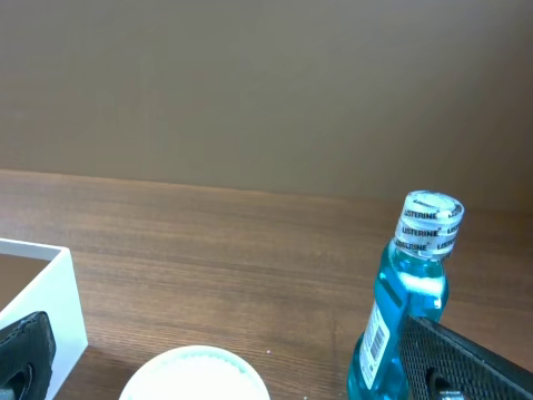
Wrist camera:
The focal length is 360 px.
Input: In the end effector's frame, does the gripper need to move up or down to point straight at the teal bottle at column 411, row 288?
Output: It's down.
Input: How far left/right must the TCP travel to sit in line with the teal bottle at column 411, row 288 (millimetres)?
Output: 97 millimeters to the right or so.
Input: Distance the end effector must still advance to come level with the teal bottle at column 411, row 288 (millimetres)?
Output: About 89 millimeters along the axis.
